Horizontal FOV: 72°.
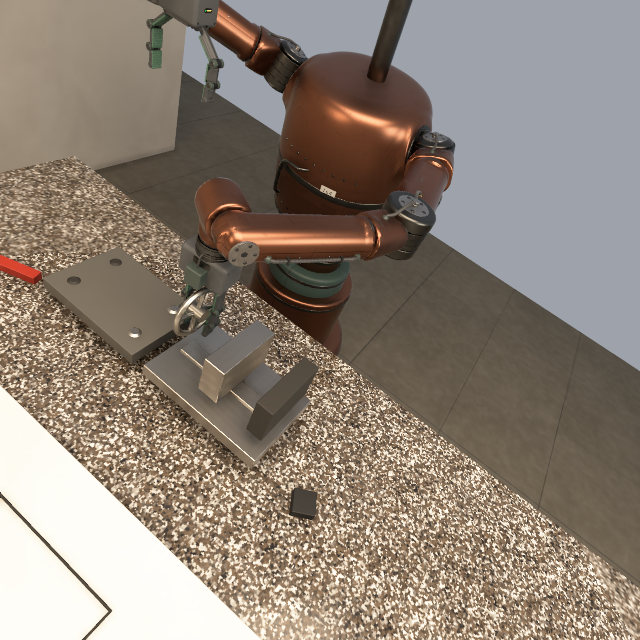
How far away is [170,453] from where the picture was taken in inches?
30.85

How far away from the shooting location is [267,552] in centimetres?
72.6

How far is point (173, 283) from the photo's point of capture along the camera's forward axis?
3.471 ft

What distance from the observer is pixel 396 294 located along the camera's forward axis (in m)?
2.537

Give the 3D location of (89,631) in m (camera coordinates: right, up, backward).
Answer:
(-0.303, -0.409, -0.576)

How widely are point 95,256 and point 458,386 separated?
1.767m

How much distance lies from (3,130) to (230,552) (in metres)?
2.084

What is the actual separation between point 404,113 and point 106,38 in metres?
1.711

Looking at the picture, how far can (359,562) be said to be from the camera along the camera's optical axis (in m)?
0.763

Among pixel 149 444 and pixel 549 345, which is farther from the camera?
pixel 549 345

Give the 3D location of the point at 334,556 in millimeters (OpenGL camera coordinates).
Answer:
(25, -407, -756)

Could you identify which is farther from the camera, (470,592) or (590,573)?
(590,573)

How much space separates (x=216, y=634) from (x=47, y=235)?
0.909 metres

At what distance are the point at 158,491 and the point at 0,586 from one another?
0.226 m

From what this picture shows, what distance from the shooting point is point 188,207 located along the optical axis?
2456 millimetres

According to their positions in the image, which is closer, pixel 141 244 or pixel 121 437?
pixel 121 437

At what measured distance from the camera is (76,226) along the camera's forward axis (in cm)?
108.1

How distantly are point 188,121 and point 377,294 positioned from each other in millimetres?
1894

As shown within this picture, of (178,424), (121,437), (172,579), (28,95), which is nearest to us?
(172,579)

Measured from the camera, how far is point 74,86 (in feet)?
6.670

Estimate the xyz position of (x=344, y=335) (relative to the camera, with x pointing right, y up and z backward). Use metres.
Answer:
(0.121, -0.077, -2.173)

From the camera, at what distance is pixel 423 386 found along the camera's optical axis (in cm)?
211.3

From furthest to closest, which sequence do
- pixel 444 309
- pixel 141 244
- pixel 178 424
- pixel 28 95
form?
1. pixel 444 309
2. pixel 28 95
3. pixel 141 244
4. pixel 178 424
